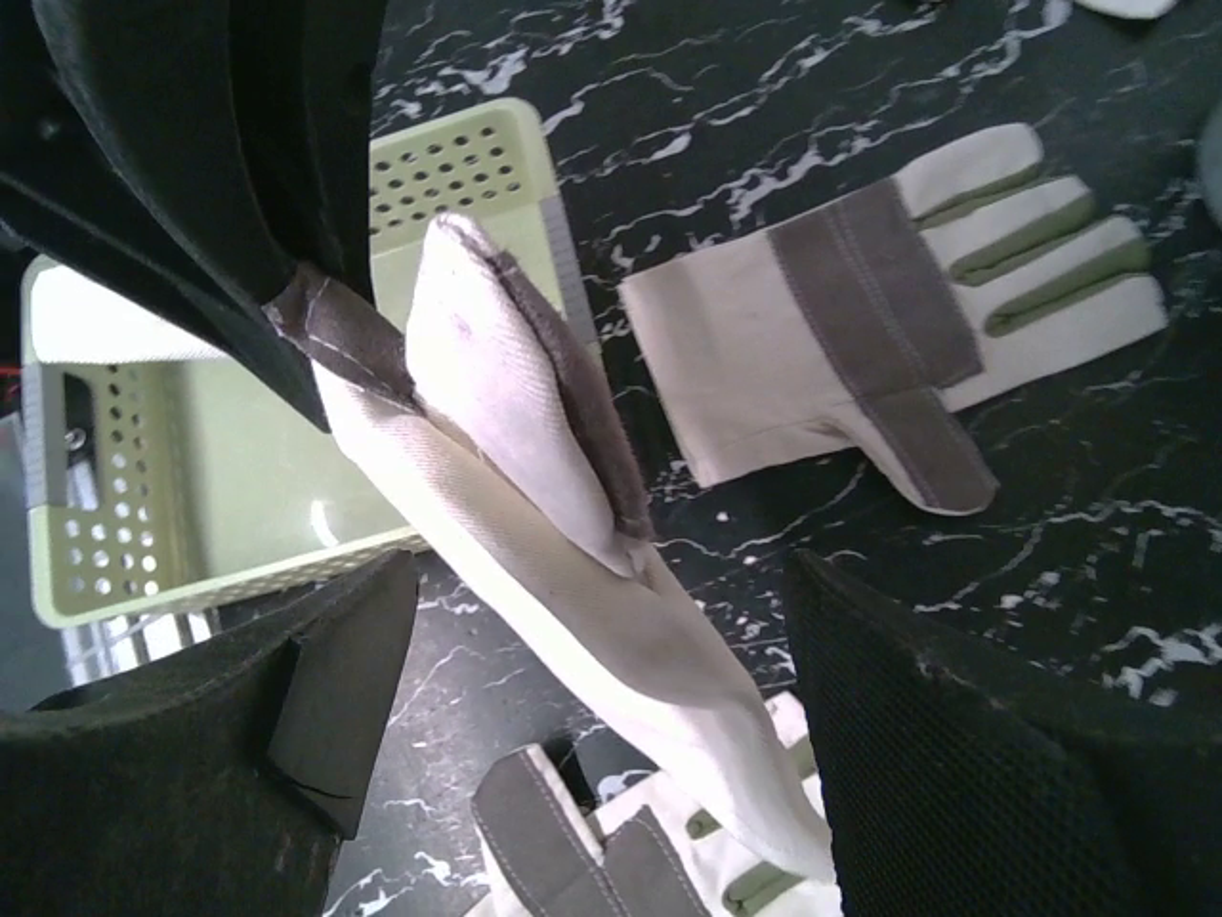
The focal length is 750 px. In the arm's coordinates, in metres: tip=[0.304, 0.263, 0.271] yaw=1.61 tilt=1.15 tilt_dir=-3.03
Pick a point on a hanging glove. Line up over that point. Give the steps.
Hanging glove: pixel (514, 440)
Spot straight below the gripper: (599, 565)
Offset right in the picture ≈ -0.004 m
Offset up in the picture ≈ 0.009 m
Picture right, in the arm's axes = (cos(yaw), sin(yaw)) = (cos(1.61), sin(1.61)) = (-0.039, 0.999)
Picture up, in the arm's axes = (-sin(yaw), cos(yaw)) = (-0.999, -0.039)
Move = offset right * picture right + offset up * picture up = -0.004 * (-0.039, 0.999) + 0.009 * (-0.999, -0.039) = (-0.009, -0.004) m
New position = tip + move = (0.304, 0.263) + (-0.009, -0.004) = (0.295, 0.259) m
Distance to move = sqrt((-0.009)^2 + (-0.004)^2) = 0.010 m
Already lined up (within 0.02 m)? 0.010 < 0.02, so yes
